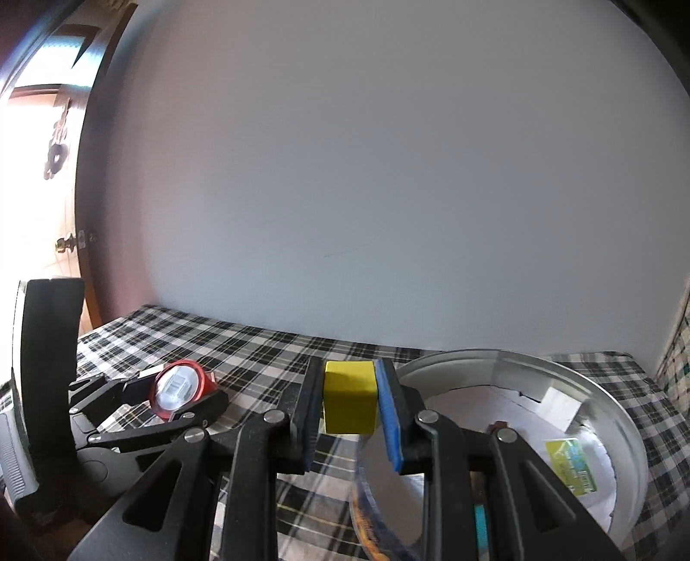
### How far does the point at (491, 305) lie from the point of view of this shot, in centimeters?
It's about 35.8cm away.

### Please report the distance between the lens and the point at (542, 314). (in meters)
About 0.338m.

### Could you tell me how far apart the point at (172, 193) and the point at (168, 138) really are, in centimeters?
approx 14.3cm

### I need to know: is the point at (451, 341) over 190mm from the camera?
Yes.

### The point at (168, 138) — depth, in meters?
It's 0.423m away.

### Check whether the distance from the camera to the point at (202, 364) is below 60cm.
Yes.

